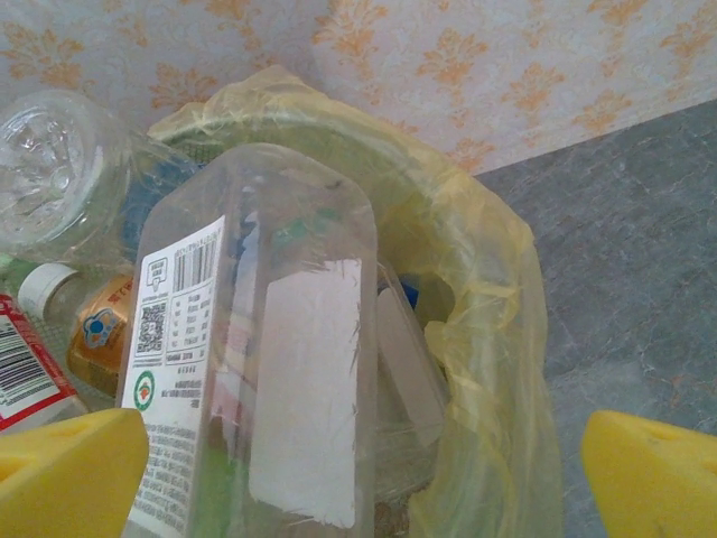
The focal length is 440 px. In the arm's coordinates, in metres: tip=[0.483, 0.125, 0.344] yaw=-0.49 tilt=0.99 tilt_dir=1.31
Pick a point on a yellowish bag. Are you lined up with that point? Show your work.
Yellowish bag: pixel (449, 232)
Going straight down, the gripper lands at: (488, 484)
Error right in the image ≈ 0.019 m (measured in the arm's xy plane; from this camera angle, the point appears left of the landing spot)
Error up in the image ≈ 0.068 m
Image right, in the arm's axes = (cos(yaw), sin(yaw)) = (cos(-0.49), sin(-0.49)) = (0.882, -0.471)
Image up, in the arm's axes = (-sin(yaw), cos(yaw)) = (0.471, 0.882)
Move = error right × image right + error up × image up = 0.019 × (0.882, -0.471) + 0.068 × (0.471, 0.882) = (0.049, 0.051) m
Goal = tip + move = (0.483, 0.125) + (0.049, 0.051) = (0.532, 0.176) m
Length of the move = √(0.049² + 0.051²) = 0.071 m
Lined up (within 0.02 m)? 0.071 ≥ 0.02, so no
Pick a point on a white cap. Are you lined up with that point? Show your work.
White cap: pixel (38, 286)
Going straight down, the gripper lands at: (488, 484)
Error right in the image ≈ -0.191 m
Error up in the image ≈ 0.083 m
Image right, in the arm's axes = (cos(yaw), sin(yaw)) = (cos(-0.49), sin(-0.49)) = (0.882, -0.471)
Image up, in the arm's axes = (-sin(yaw), cos(yaw)) = (0.471, 0.882)
Move = error right × image right + error up × image up = -0.191 × (0.882, -0.471) + 0.083 × (0.471, 0.882) = (-0.129, 0.163) m
Goal = tip + move = (0.483, 0.125) + (-0.129, 0.163) = (0.354, 0.288) m
Length of the move = √((-0.129)² + 0.163²) = 0.208 m
Lined up (within 0.02 m)? 0.208 ≥ 0.02, so no
